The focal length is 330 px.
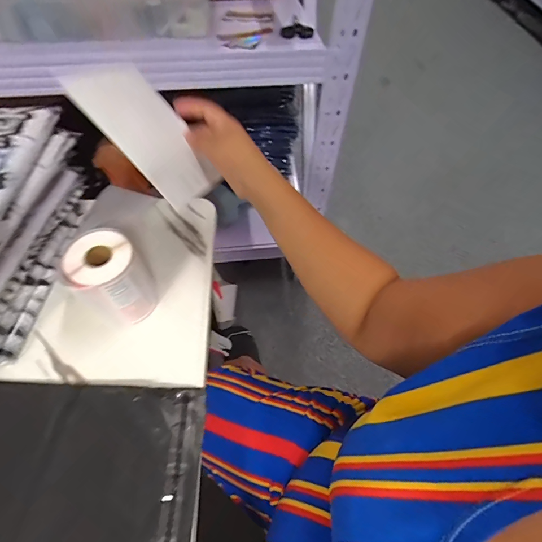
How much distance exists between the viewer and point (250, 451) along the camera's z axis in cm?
41.4

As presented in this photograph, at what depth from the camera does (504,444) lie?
0.17m

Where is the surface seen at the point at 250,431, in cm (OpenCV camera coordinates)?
(-2.7, 20.6, 42.3)

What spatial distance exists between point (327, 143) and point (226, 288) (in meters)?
0.51

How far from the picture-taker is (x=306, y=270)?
1.217 feet

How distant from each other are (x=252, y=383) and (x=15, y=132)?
0.41 metres

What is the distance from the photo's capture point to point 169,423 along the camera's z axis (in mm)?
343

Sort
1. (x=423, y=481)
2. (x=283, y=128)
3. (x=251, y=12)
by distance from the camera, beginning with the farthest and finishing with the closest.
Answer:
(x=283, y=128)
(x=251, y=12)
(x=423, y=481)

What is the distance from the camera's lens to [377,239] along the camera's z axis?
3.684 ft

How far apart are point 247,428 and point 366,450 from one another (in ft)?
0.73

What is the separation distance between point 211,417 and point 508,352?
1.205 feet

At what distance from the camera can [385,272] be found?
1.157ft

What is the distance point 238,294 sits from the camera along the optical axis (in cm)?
98.2

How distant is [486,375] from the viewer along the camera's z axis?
185mm

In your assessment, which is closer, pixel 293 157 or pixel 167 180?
pixel 167 180

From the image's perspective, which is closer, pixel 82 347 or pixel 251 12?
pixel 82 347

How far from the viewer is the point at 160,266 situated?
1.516ft

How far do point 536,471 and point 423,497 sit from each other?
0.06m

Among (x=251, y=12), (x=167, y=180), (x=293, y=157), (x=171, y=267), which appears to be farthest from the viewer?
(x=293, y=157)

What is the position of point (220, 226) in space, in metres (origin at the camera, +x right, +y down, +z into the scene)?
(-0.137, -0.121, 0.889)

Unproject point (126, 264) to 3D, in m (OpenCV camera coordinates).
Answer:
(-0.148, -0.007, 0.338)

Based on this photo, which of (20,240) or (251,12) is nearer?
(20,240)

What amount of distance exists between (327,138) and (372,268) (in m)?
0.34
